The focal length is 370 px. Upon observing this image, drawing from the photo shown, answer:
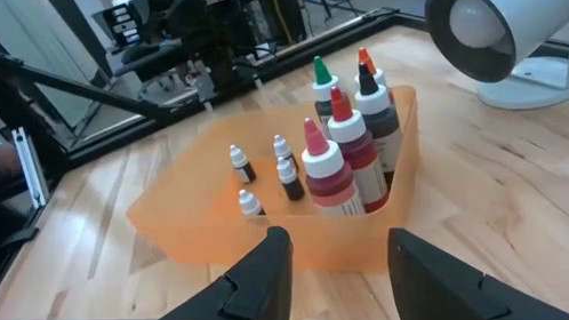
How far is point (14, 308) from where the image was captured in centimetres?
41.2

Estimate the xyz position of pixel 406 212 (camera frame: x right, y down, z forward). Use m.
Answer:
(0.098, 0.042, 0.292)

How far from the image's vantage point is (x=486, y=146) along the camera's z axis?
1.131 feet

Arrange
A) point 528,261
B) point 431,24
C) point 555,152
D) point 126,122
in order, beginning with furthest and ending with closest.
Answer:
point 126,122 → point 431,24 → point 555,152 → point 528,261

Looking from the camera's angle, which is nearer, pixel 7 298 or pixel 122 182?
pixel 7 298

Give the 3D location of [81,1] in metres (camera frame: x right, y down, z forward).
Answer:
(-2.276, -1.776, 4.358)

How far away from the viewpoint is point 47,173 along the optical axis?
704mm

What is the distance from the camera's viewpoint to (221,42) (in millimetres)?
701

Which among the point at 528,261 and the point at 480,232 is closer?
the point at 528,261

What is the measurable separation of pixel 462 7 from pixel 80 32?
4.957m

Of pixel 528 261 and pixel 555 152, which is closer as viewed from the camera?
pixel 528 261

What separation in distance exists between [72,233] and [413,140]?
0.456 m

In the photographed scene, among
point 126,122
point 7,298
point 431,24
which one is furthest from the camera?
point 126,122

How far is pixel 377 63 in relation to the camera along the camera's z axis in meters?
0.622

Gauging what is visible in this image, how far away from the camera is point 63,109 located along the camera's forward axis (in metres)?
3.823

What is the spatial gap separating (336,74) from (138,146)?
386mm

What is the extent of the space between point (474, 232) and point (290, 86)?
46.9 cm

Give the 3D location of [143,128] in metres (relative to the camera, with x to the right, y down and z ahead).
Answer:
(-0.272, -0.060, 0.735)

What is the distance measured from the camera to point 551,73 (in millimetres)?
380

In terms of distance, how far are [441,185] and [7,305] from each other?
484 millimetres

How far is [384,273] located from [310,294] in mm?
59

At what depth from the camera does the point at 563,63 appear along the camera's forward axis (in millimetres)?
390

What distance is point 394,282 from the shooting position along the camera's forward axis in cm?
9.6
